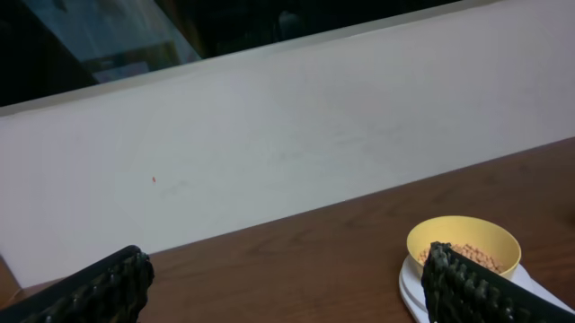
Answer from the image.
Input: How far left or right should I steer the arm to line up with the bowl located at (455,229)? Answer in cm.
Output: Roughly 22.8 cm right for the bowl located at (455,229).
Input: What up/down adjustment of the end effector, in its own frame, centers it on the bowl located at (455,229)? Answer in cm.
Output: The up/down offset of the bowl located at (455,229) from the tool axis, in the gripper's own frame, is 18.5 cm down.
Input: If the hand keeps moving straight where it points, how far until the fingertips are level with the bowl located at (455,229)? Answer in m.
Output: Something like 0.246 m.
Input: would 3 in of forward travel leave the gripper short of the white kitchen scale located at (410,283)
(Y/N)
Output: Y
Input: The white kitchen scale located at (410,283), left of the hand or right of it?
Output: For the white kitchen scale located at (410,283), it's right.
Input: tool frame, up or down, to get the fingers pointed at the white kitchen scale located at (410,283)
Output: To aim directly at the white kitchen scale located at (410,283), the end effector must shift, in its own frame, down.
